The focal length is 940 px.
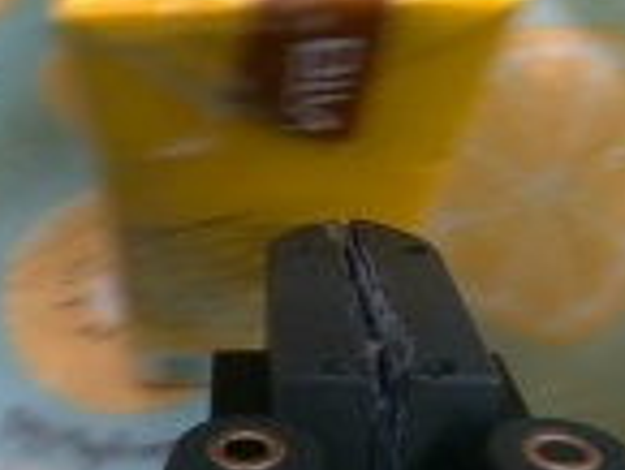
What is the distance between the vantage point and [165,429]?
165mm

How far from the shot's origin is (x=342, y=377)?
0.078 metres

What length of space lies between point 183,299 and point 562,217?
2.27 inches

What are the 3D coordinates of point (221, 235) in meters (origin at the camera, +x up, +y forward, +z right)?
(0.000, 0.115, -0.011)

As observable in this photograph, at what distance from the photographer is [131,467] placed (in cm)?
16.2

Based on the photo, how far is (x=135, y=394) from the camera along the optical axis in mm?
167

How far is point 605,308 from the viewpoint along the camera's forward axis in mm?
138

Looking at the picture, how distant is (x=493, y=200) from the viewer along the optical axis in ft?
0.490

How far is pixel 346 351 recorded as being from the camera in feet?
0.266

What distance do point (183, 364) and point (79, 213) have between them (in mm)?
40

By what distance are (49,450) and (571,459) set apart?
11.4 centimetres

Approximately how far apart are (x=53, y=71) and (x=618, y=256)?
118 millimetres

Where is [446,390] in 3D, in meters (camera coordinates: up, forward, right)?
(-0.013, 0.078, 0.011)

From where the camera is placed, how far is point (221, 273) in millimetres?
124

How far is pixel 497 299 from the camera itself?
0.500 feet

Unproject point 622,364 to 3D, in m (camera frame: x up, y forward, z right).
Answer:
(-0.019, 0.138, 0.045)
